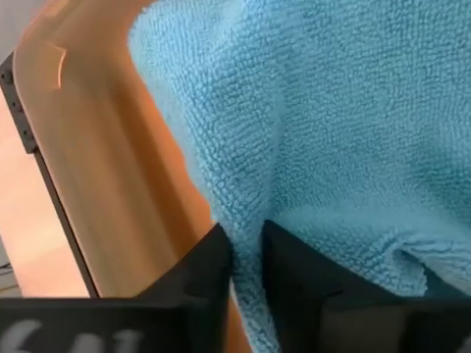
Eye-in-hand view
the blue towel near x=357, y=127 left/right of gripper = right
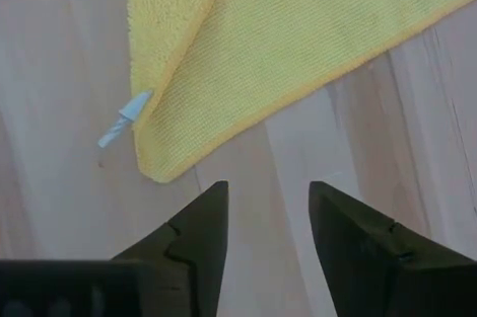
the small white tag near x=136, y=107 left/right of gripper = left
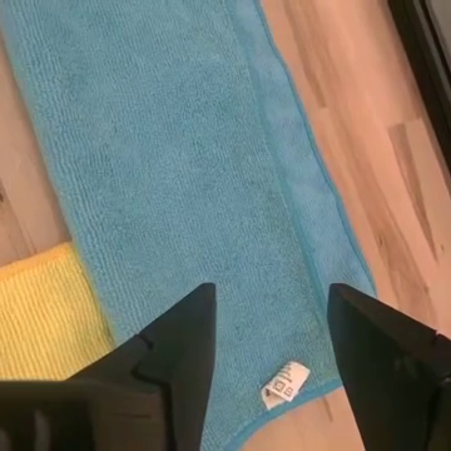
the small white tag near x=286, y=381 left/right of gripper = right
